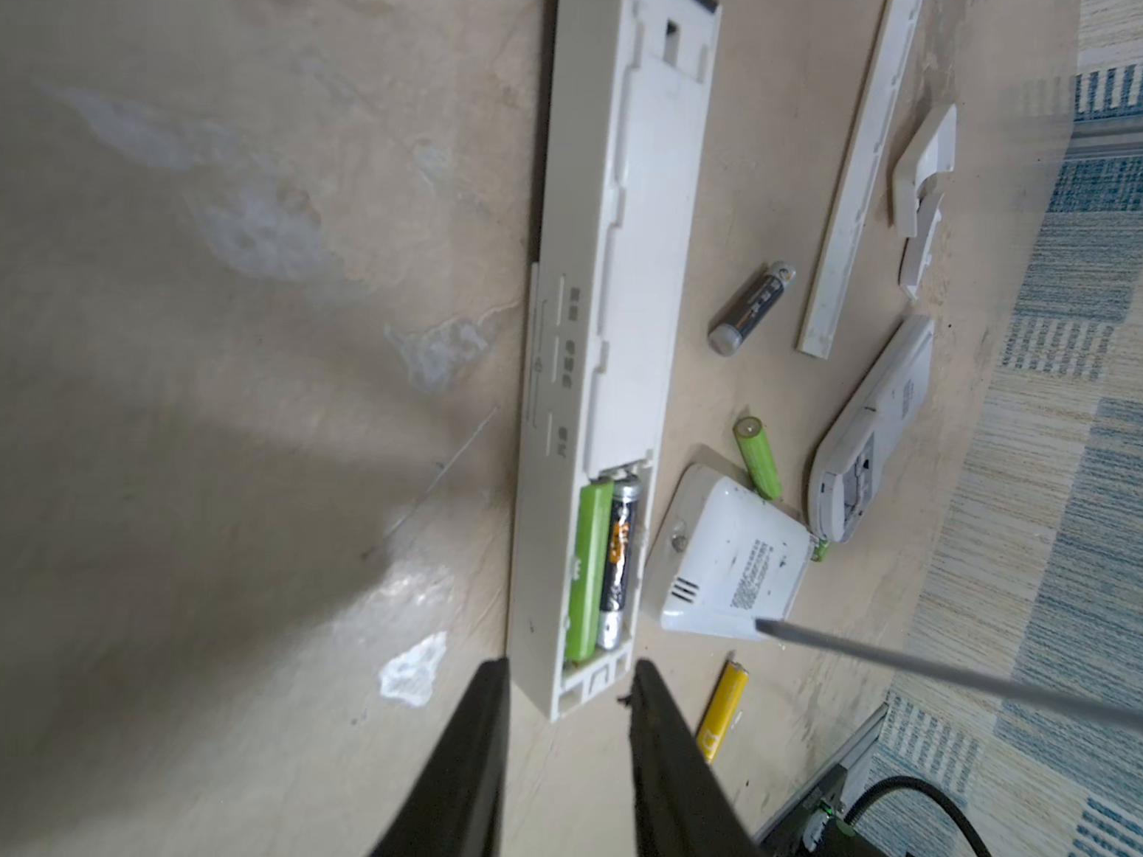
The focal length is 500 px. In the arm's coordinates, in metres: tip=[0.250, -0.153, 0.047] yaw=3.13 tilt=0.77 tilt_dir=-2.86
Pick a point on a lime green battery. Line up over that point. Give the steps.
Lime green battery: at (592, 517)
Spot straight below the gripper: (460, 600)
Error right in the image ~ 0.021 m
Error up in the image ~ 0.022 m
Image right, in the arm's axes = (cos(yaw), sin(yaw)) = (cos(3.13), sin(3.13)) = (-1.000, 0.012)
Image up, in the arm's axes = (-sin(yaw), cos(yaw)) = (-0.012, -1.000)
Move = error right * image right + error up * image up = 0.021 * (-1.000, 0.012) + 0.022 * (-0.012, -1.000) = (-0.021, -0.022) m
Goal = tip + move = (0.250, -0.153) + (-0.021, -0.022) = (0.229, -0.175) m
Length of the move = sqrt((-0.021)**2 + (-0.022)**2) = 0.030 m
Lined up before the move (within 0.02 m)? 0.030 >= 0.02, so no
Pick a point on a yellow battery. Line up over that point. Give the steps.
Yellow battery: at (721, 713)
Spot straight below the gripper: (460, 600)
Error right in the image ~ 0.129 m
Error up in the image ~ -0.118 m
Image right, in the arm's axes = (cos(yaw), sin(yaw)) = (cos(3.13), sin(3.13)) = (-1.000, 0.012)
Image up, in the arm's axes = (-sin(yaw), cos(yaw)) = (-0.012, -1.000)
Move = error right * image right + error up * image up = 0.129 * (-1.000, 0.012) + (-0.118) * (-0.012, -1.000) = (-0.128, 0.120) m
Goal = tip + move = (0.250, -0.153) + (-0.128, 0.120) = (0.122, -0.033) m
Length of the move = sqrt((-0.128)**2 + 0.120**2) = 0.175 m
Lined up before the move (within 0.02 m)? 0.175 >= 0.02, so no
